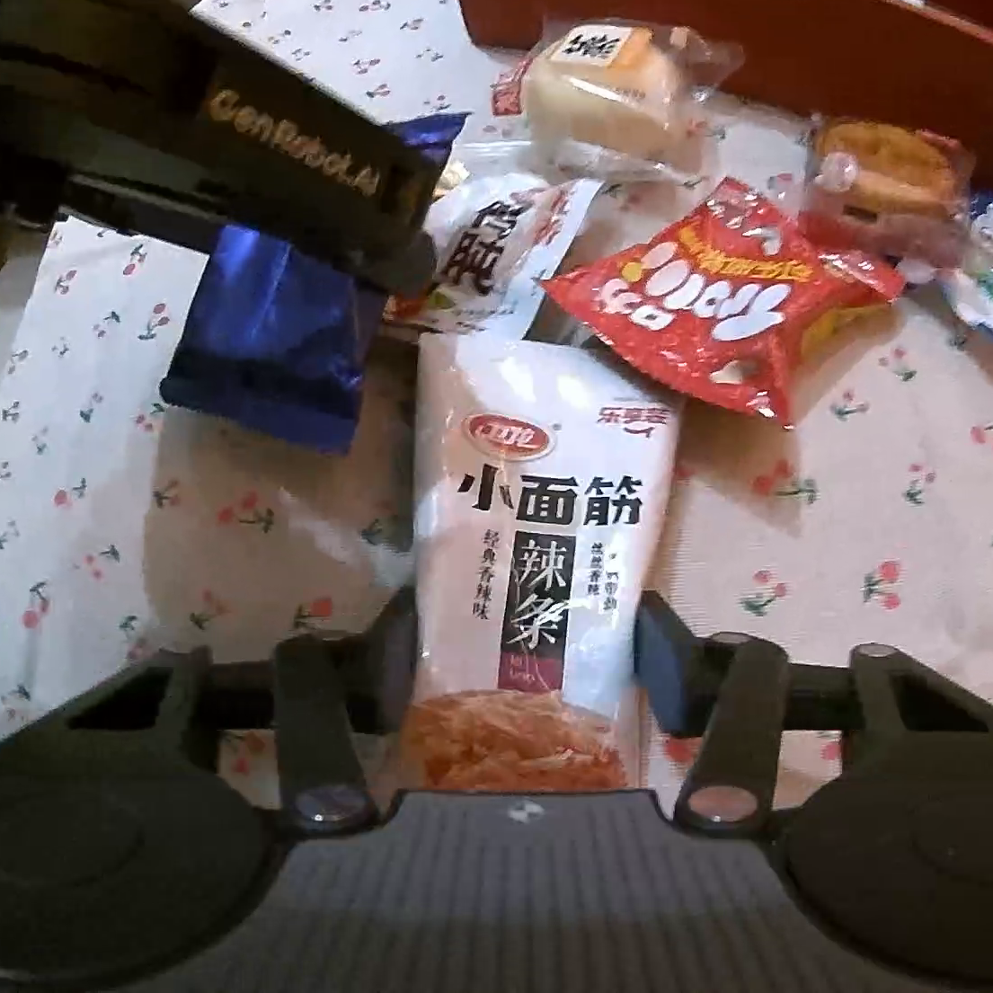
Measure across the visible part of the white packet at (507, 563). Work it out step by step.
Real size ~ 4.7 cm
Endpoints: (416, 560), (646, 570)
Size in the image = sqrt((646 - 416)**2 + (570 - 560)**2) = 230 px
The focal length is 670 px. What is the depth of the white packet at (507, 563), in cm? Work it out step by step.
Depth = focal length * real size / size in the image = 670 * 4.7 / 230 = 13.7 cm
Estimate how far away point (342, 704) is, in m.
0.076
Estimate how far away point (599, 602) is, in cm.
13.2
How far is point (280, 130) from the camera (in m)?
0.079
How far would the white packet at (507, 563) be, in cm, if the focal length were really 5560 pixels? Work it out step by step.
Depth = focal length * real size / size in the image = 5560 * 4.7 / 230 = 113.6 cm
